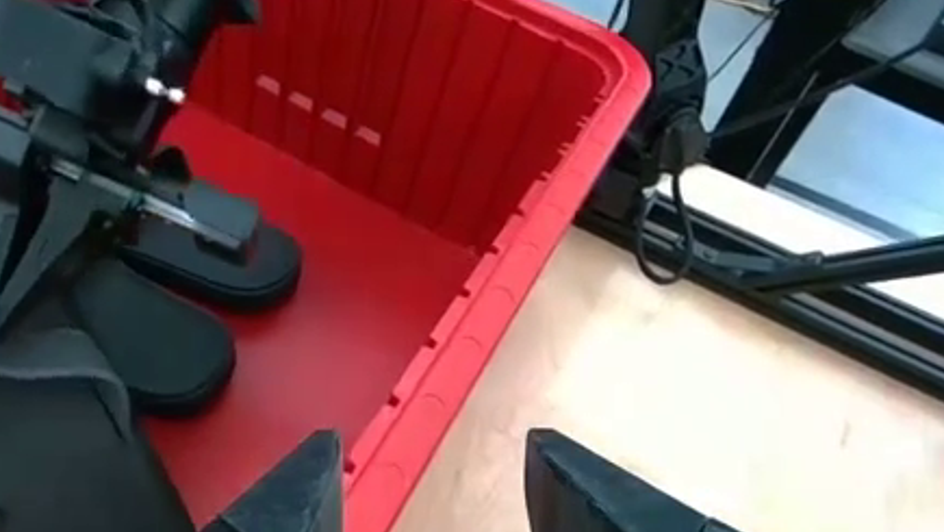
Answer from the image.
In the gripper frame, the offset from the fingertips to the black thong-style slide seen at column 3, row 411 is 16.4 centimetres to the left, 7.5 centimetres down and 16.3 centimetres forward.
